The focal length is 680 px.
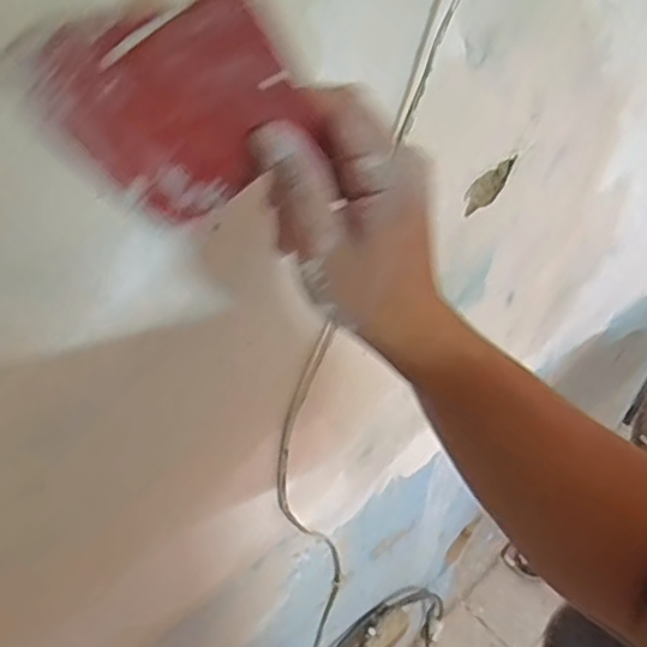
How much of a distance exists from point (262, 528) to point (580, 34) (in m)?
0.531

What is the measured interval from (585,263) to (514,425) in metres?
0.653

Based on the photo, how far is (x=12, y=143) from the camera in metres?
0.278

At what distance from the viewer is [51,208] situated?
12.19 inches

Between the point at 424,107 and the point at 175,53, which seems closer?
the point at 175,53

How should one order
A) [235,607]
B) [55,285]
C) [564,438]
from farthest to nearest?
[235,607], [564,438], [55,285]

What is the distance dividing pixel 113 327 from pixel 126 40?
0.573 ft

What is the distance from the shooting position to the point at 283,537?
2.381 ft

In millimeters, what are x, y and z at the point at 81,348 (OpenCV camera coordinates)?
(-136, 14, 379)

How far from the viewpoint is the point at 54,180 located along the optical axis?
30.2cm

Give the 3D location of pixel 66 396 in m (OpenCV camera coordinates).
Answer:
(-0.151, 0.043, 0.398)

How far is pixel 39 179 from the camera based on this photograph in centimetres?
29.6

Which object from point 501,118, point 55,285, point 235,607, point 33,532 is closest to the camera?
point 55,285

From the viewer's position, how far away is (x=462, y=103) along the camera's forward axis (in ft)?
1.651

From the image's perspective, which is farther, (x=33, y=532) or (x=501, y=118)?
(x=501, y=118)

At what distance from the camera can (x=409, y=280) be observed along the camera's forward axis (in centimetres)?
33.2

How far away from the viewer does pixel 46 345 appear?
1.172ft

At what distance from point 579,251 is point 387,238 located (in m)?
0.677

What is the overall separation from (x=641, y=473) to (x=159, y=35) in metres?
0.348

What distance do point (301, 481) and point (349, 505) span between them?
0.518 feet

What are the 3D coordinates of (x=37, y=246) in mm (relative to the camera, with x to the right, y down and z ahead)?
(-135, -36, 317)

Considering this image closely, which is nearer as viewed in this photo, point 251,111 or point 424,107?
point 251,111

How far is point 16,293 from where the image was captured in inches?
12.72
